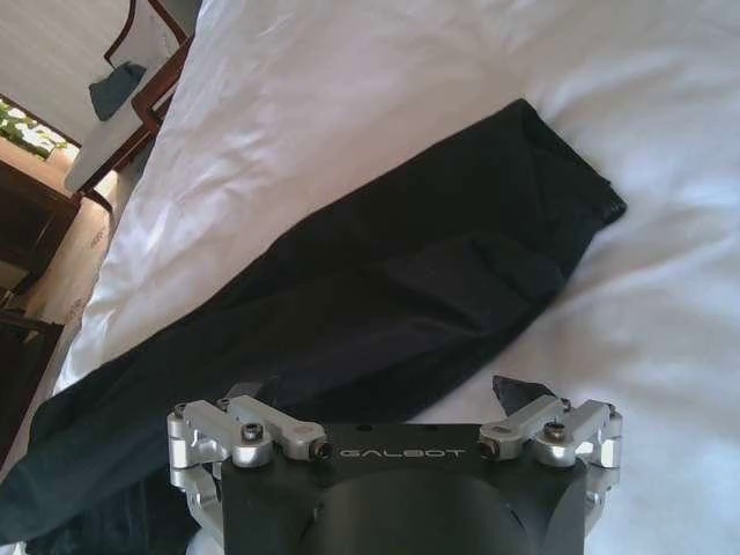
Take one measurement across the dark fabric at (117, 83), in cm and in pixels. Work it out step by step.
Physical size ~ 44.8 cm
Opposite edges: (94, 107), (136, 64)
Size in the image = sqrt((136 - 94)**2 + (107 - 64)**2) = 60 px
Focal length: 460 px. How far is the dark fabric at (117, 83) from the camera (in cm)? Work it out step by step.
Depth = focal length * physical size / size in the image = 460 * 44.8 / 60 = 343.5 cm
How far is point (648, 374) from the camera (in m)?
0.180
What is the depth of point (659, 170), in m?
0.213
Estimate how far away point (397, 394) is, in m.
0.239
